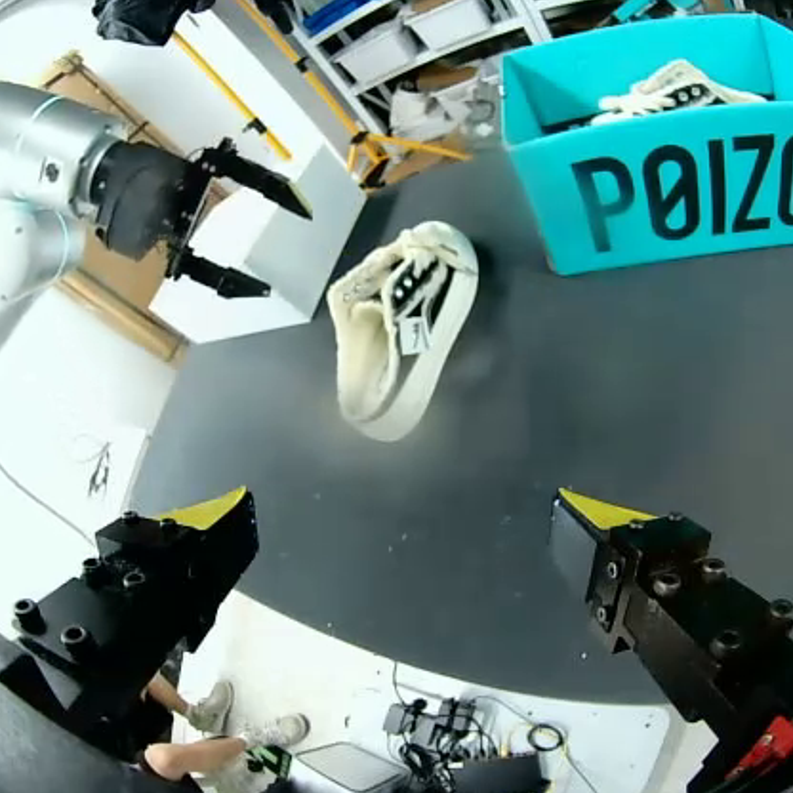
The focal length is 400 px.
true width of the shoe @ column 401, row 305 - 13.0 centimetres
the shoe @ column 401, row 305 z distance from camera - 37.8 centimetres
real distance the white shoebox @ column 292, row 252 to the shoe @ column 401, row 305 - 26.6 centimetres
